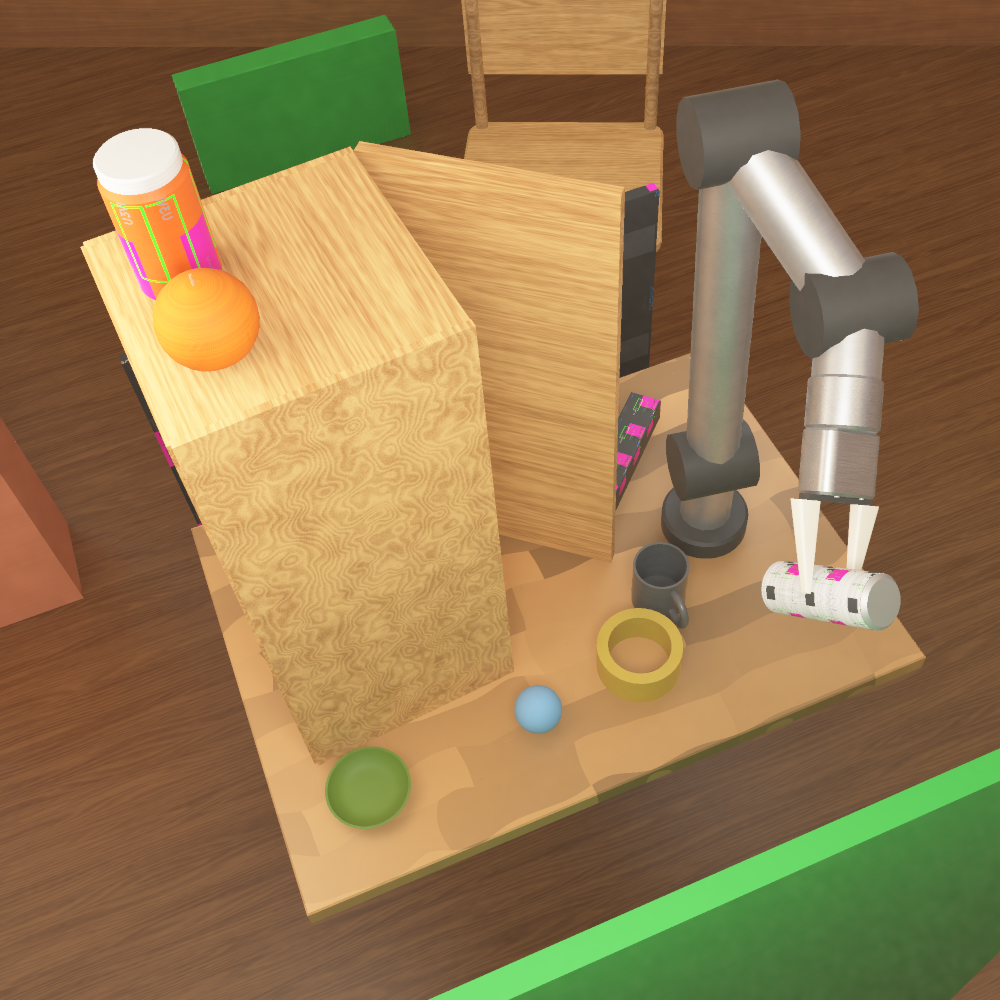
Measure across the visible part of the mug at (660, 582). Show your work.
Physical span: about 8.7 cm
Opposite edges: (660, 542), (660, 612)
Span in the image = 612 - 542 = 70 px
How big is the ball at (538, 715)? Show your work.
Physical span: about 5.5 cm
Opposite edges: (538, 685), (538, 733)
Span in the image = 733 - 685 = 48 px
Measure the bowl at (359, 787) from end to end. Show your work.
Physical span: about 9.9 cm
Opposite edges: (325, 787), (410, 787)
Span in the image = 410 - 325 = 85 px
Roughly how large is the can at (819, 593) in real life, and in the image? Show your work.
Physical span: about 13.7 cm
Opposite edges: (761, 585), (899, 604)
Span in the image = sqrt((899 - 761)^2 + (604 - 585)^2) = 139 px
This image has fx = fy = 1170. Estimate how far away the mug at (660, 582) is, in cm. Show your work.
Distance from the camera = focal length * physical span / span in the image = 1170 * 8.7 / 70 = 145.4 cm
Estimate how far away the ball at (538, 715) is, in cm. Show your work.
Distance from the camera = focal length * physical span / span in the image = 1170 * 5.5 / 48 = 134.1 cm
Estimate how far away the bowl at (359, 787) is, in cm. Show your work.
Distance from the camera = focal length * physical span / span in the image = 1170 * 9.9 / 85 = 136.3 cm
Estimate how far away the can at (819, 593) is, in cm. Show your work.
Distance from the camera = focal length * physical span / span in the image = 1170 * 13.7 / 139 = 115.3 cm
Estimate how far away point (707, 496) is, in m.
1.45
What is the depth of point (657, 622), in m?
1.42
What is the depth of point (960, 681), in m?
2.28
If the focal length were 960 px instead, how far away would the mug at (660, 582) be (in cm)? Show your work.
Distance from the camera = focal length * physical span / span in the image = 960 * 8.7 / 70 = 119.3 cm
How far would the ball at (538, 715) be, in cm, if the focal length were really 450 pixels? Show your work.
Distance from the camera = focal length * physical span / span in the image = 450 * 5.5 / 48 = 51.6 cm
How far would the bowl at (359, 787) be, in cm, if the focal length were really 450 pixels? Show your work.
Distance from the camera = focal length * physical span / span in the image = 450 * 9.9 / 85 = 52.4 cm
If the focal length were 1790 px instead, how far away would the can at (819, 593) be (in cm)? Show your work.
Distance from the camera = focal length * physical span / span in the image = 1790 * 13.7 / 139 = 176.4 cm
